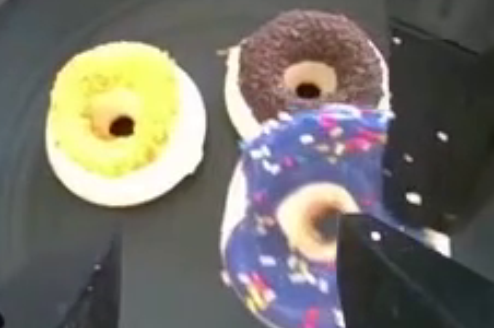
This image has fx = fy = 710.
### Can you measure the chocolate donut seen at (311, 64) to the blue-iced sprinkled donut seen at (307, 180)? Report lengths in cm. Digits only.
7.8

### Is the yellow donut seen at (127, 116) small enough across to fit a 6 centimeters opening?
Yep.

### I'd like the distance from the camera to the blue-iced sprinkled donut seen at (307, 180). Report lengths in cm. Digits only.
14.7

### How far does the yellow donut seen at (127, 116) lie from the point of view of this shot? Report lengths in cm. Digits only.
21.9

